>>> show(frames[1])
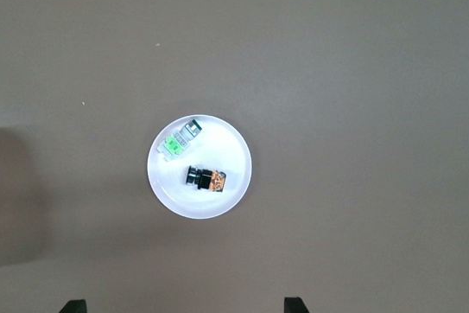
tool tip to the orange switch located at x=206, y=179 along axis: 42 cm
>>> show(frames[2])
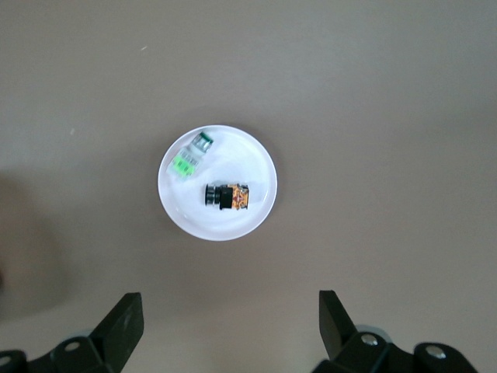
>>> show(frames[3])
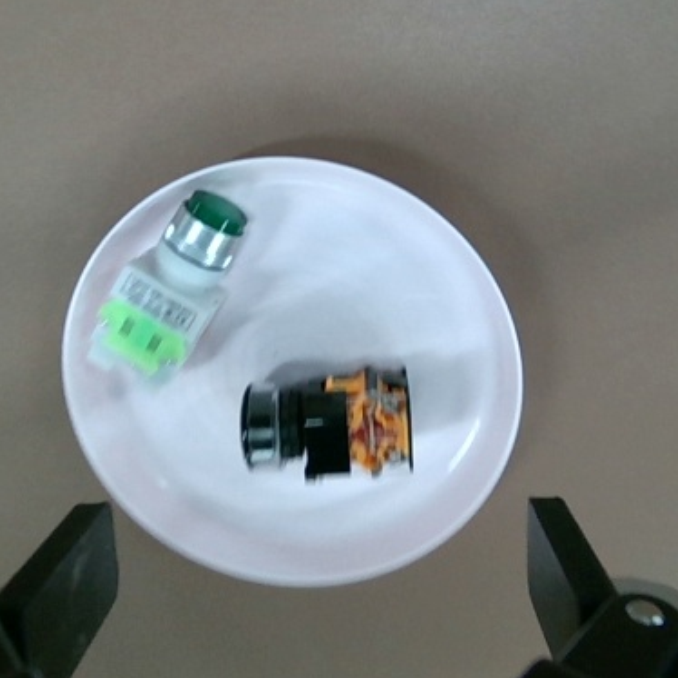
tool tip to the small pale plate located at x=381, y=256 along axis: 12 cm
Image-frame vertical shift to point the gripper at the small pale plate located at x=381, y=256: up
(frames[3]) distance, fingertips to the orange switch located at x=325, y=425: 11 cm
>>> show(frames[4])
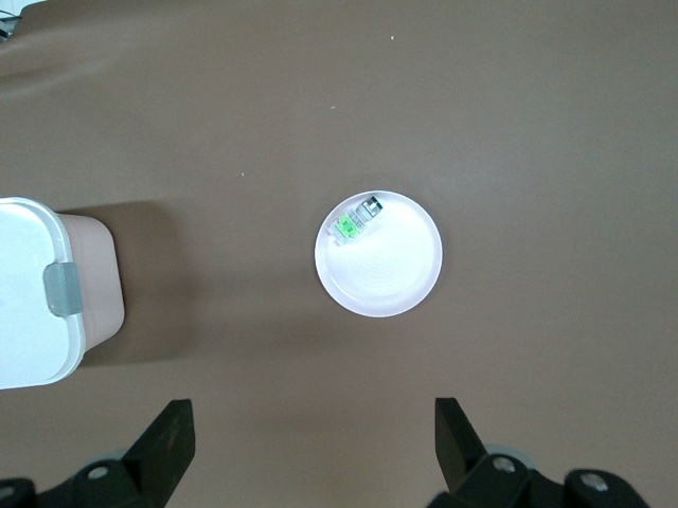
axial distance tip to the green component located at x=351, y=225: 43 cm
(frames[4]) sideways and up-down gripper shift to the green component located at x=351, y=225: 3 cm right, 5 cm up
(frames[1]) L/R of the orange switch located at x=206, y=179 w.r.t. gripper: right
